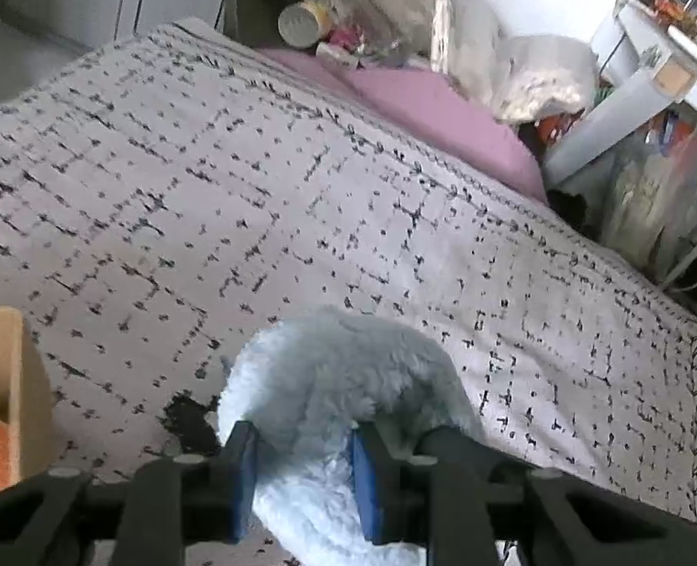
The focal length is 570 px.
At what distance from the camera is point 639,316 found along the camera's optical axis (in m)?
0.539

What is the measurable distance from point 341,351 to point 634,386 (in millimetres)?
421

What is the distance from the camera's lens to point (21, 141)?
15.38 inches

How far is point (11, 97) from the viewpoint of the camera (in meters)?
1.099

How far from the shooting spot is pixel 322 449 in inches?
5.74

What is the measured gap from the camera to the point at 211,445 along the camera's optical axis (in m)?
0.288

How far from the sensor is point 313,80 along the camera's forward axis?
61.5cm

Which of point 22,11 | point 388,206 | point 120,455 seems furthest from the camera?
point 22,11

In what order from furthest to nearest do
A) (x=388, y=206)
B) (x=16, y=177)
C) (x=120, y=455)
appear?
1. (x=388, y=206)
2. (x=16, y=177)
3. (x=120, y=455)

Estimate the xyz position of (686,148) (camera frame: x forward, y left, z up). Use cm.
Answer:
(78.8, -54.8, 21.9)

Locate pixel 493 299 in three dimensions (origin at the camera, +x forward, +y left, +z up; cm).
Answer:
(47.5, -12.4, -1.3)

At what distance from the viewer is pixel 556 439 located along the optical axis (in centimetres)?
38.9

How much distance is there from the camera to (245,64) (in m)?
0.568

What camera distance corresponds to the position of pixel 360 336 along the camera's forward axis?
0.161 meters

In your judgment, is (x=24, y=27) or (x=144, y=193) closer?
(x=144, y=193)

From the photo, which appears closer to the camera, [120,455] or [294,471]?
[294,471]

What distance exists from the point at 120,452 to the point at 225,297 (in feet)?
0.441

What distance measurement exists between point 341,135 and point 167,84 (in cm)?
17.4

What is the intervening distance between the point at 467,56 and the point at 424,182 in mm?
285

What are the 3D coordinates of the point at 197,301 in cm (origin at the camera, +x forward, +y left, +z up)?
(37.5, 10.1, -1.2)

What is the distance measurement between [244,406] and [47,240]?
0.282 metres

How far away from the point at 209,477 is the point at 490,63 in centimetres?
75.1
